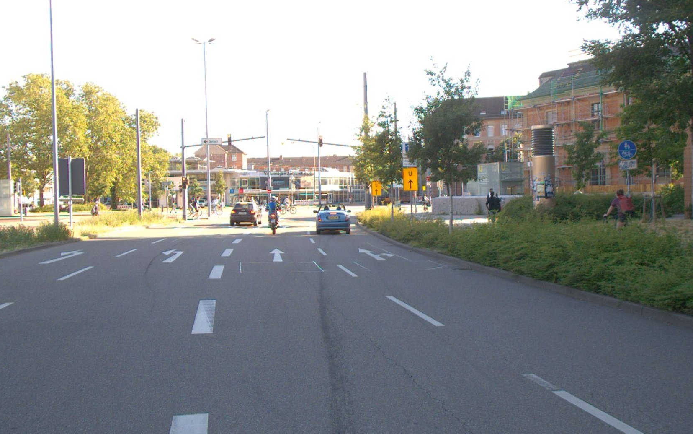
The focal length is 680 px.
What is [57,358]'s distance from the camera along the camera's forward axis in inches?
267

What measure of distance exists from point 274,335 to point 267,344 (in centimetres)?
50

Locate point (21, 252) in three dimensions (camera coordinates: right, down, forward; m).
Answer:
(-9.70, 1.00, 20.36)

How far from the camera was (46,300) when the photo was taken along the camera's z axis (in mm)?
10890

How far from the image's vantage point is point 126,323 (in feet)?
28.9

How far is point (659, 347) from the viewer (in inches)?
285

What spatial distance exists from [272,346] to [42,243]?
1883 cm

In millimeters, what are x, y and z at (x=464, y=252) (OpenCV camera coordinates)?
(2983, 858, 17094)

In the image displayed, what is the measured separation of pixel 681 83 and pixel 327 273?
339 inches

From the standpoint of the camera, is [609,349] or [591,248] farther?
[591,248]

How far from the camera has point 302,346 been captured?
735cm

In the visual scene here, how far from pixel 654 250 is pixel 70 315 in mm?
8611

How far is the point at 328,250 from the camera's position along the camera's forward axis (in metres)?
22.0

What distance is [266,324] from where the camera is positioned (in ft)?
28.7

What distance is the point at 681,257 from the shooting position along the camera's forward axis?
30.2 feet

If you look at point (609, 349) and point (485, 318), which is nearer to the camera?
point (609, 349)

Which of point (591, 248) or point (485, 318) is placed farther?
point (591, 248)

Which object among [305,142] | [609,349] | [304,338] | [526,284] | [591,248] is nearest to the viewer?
[609,349]

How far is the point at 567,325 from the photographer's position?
856cm

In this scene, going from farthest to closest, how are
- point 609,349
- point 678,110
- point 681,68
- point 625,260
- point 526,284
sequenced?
point 526,284
point 625,260
point 678,110
point 681,68
point 609,349

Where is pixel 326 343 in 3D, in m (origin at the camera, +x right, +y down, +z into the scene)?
(-0.22, 1.33, 7.48)

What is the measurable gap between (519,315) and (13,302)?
25.6 ft

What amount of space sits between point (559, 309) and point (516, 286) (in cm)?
283
